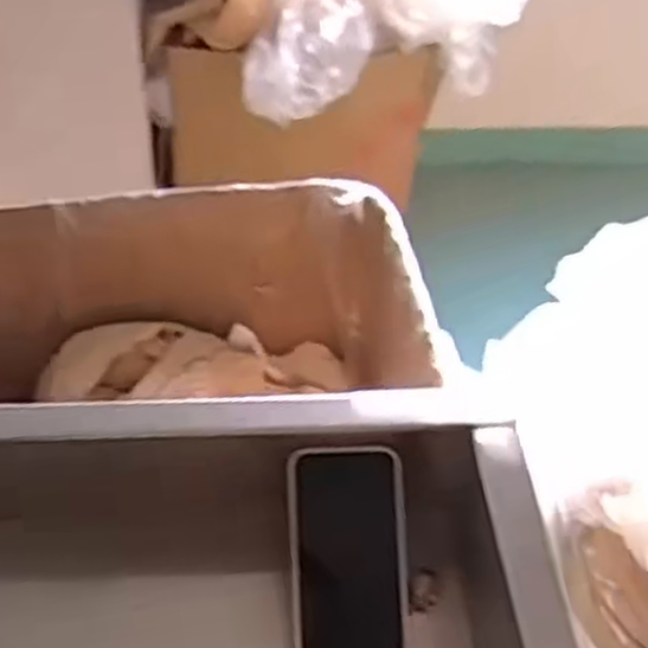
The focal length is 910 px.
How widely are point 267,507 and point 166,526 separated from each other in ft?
0.23

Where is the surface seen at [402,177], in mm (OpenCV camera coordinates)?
(149, -284, 1880)

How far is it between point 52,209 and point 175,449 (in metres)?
0.54

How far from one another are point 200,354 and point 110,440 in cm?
53.3

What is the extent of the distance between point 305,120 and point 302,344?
23.78 inches

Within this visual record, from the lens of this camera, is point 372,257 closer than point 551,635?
No

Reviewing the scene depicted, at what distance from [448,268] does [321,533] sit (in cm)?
203.5

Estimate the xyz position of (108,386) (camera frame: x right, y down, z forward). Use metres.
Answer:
(-0.264, 0.076, 1.086)

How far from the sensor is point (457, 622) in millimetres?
627

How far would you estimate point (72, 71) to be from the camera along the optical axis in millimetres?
1502

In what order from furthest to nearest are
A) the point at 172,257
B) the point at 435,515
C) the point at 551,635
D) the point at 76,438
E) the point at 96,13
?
the point at 96,13
the point at 172,257
the point at 435,515
the point at 76,438
the point at 551,635

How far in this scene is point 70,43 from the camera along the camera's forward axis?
1475 millimetres

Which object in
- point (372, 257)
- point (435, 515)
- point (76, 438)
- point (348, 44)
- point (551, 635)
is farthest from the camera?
point (348, 44)

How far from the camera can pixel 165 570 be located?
58.1 centimetres

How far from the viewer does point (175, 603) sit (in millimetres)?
577

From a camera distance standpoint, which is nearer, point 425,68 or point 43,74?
point 43,74

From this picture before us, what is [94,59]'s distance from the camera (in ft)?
4.96

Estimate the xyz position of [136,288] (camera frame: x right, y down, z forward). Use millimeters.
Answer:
(-235, -44, 1129)

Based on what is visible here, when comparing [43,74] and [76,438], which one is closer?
[76,438]

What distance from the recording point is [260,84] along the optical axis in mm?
1643

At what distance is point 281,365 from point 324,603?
64.4 centimetres

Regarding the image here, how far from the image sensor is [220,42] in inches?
65.78

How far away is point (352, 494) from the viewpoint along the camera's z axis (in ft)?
2.00
